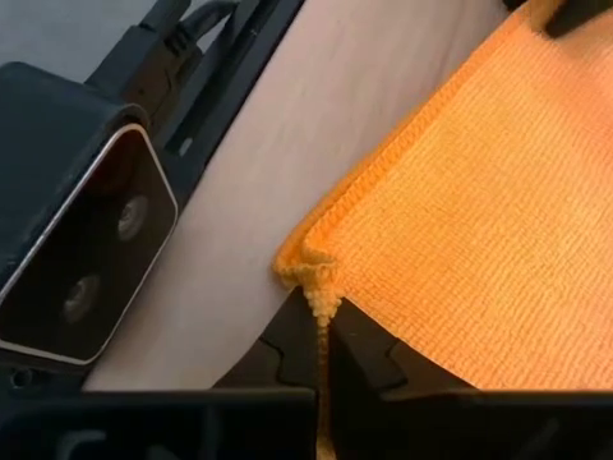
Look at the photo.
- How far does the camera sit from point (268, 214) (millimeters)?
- About 121 millimeters.
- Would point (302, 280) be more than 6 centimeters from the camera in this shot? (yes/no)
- Yes.
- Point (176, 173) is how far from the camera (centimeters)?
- About 11.9 centimeters.
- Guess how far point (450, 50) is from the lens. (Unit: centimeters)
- About 15.7 centimeters.
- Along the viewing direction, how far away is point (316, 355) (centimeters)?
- About 7.0 centimeters.
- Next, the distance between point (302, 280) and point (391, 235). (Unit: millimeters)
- About 30 millimeters.
